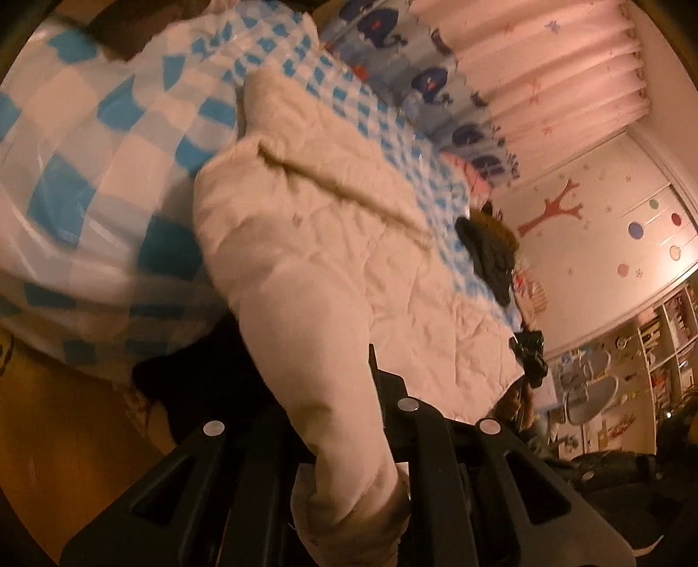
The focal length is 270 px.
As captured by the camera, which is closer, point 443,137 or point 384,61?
point 384,61

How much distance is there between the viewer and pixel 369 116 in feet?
2.768

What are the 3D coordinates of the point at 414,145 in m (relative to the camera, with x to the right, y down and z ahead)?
(0.299, -0.614, 1.045)

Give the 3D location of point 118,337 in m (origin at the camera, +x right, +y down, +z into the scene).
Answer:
(-0.232, 0.052, 0.197)

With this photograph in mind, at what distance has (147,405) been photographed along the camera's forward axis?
0.341 meters

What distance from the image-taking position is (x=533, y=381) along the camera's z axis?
45.3 centimetres

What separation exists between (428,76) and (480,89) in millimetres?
329

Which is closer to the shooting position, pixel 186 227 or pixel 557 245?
pixel 186 227

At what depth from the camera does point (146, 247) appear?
0.527 ft

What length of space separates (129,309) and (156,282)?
0.038 m

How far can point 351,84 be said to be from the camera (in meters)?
0.788

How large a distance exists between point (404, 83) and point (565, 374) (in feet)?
6.295

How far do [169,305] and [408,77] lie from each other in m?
1.405

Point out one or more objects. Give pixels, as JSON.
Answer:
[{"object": "cream quilted jacket", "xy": [332, 227]}]

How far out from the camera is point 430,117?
1.232 m

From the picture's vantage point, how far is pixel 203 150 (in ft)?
0.739

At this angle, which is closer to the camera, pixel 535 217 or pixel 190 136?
pixel 190 136

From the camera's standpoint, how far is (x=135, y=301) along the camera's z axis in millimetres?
167
